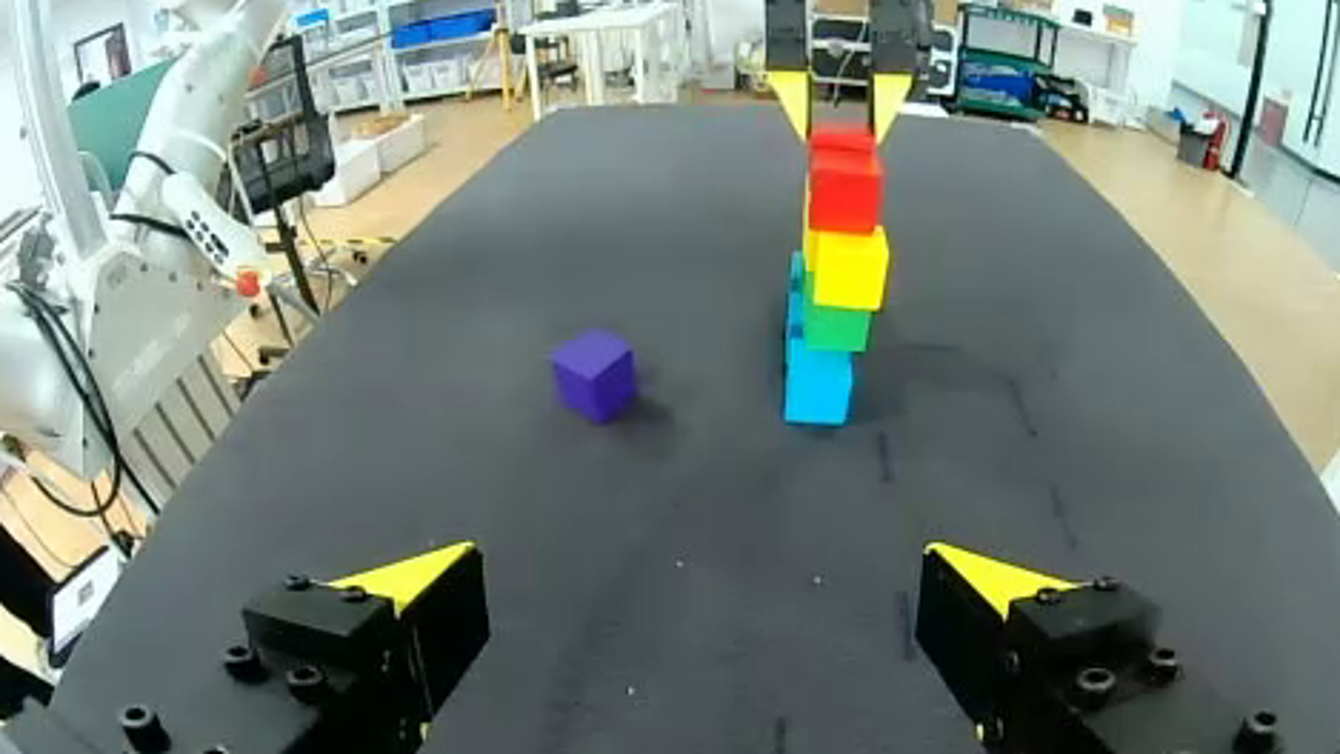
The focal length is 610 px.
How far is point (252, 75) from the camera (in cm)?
54.1
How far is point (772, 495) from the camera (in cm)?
25.8
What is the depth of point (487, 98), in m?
4.152
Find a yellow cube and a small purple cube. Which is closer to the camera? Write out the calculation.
Yellow cube: at (850, 264), depth ≈ 25.7 cm
Small purple cube: at (595, 364), depth ≈ 28.5 cm
Depths: 25.7 < 28.5
Answer: yellow cube
